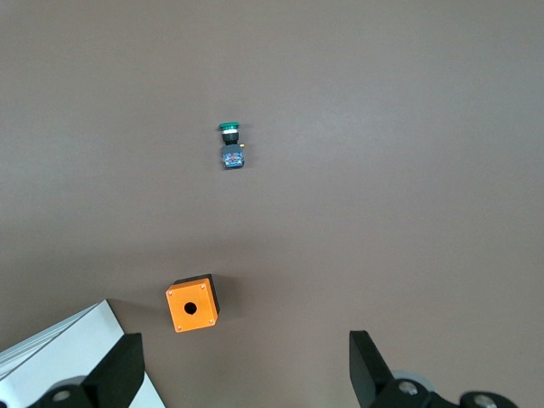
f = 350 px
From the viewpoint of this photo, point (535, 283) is 26 inches away.
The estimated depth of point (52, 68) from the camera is 25 inches.
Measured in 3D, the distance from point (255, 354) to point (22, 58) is 28 inches.
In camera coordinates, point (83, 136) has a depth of 25 inches.
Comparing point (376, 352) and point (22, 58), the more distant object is point (22, 58).
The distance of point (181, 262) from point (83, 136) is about 12 inches.
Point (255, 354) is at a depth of 27 inches.
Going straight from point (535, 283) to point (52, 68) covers 39 inches.
